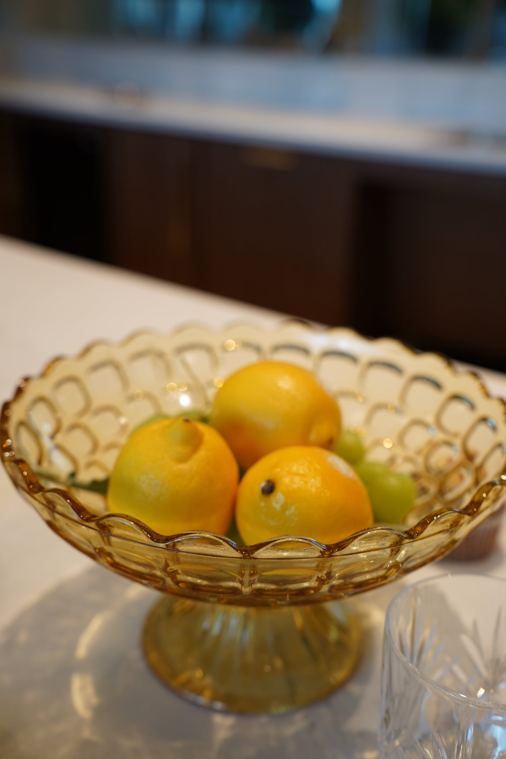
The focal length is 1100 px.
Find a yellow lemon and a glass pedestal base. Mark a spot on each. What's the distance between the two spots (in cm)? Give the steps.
Yellow lemon: pixel (302, 497), depth ~ 48.8 cm
Glass pedestal base: pixel (251, 652), depth ~ 53.4 cm
Gap in the image plane ~ 8.3 cm
Depth gap = 53.4 - 48.8 = 4.6 cm
Total distance = sqrt(gap in the image plane**2 + depth gap**2) = sqrt(8.3**2 + 4.6**2) = 9.5 cm
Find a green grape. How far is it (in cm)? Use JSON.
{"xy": [391, 496], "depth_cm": 54.4}
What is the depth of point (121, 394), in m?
0.66
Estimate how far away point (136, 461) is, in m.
0.50
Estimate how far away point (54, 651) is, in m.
0.55
